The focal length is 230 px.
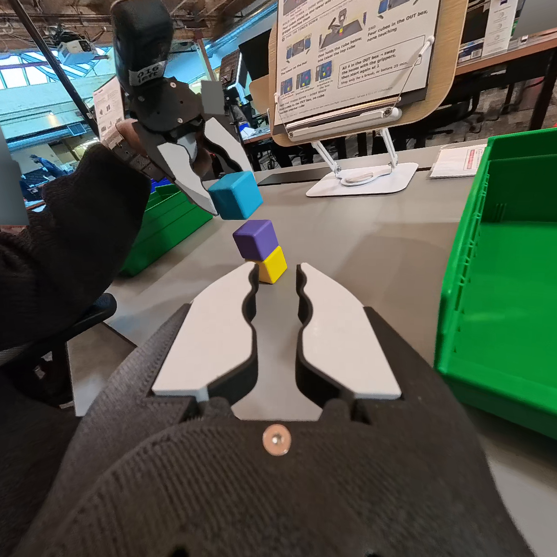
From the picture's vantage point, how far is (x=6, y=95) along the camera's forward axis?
4.54 metres

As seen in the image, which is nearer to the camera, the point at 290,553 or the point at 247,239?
the point at 290,553

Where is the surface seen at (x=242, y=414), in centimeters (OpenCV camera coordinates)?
(-3.2, 12.0, 20.6)

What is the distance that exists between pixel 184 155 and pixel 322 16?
0.39m

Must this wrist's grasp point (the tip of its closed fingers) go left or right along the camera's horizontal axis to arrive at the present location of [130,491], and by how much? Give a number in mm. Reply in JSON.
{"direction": "left", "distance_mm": 27}

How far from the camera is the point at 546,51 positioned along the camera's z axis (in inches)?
43.52

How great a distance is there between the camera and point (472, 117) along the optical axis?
294.9cm

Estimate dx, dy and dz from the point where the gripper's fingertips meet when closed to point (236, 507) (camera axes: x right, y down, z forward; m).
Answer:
(-0.007, 0.047, -0.104)

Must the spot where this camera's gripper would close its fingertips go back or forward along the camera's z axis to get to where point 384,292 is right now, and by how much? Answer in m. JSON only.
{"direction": "forward", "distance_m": 0.125}

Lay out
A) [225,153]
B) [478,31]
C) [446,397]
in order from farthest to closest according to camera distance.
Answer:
[478,31]
[225,153]
[446,397]

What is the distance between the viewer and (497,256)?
0.26m

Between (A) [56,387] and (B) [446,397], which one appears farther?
(A) [56,387]

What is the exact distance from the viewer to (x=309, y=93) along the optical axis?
1.461 feet

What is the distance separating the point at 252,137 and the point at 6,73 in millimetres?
6115

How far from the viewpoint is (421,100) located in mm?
348

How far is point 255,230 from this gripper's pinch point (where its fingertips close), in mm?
166

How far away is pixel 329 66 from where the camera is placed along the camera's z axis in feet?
1.35

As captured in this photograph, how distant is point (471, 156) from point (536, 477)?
57.4 centimetres

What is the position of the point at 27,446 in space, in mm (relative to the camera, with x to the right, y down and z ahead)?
(-195, 130, 182)

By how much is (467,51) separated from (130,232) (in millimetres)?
1982

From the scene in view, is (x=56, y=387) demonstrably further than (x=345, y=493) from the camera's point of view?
Yes

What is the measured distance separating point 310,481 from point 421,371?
46mm

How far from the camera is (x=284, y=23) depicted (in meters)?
0.45

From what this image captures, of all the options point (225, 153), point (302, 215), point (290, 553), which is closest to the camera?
point (290, 553)

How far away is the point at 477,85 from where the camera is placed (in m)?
1.28

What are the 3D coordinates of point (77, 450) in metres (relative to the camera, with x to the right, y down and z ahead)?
(-0.044, 0.038, 0.051)

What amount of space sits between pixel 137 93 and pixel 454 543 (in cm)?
36.7
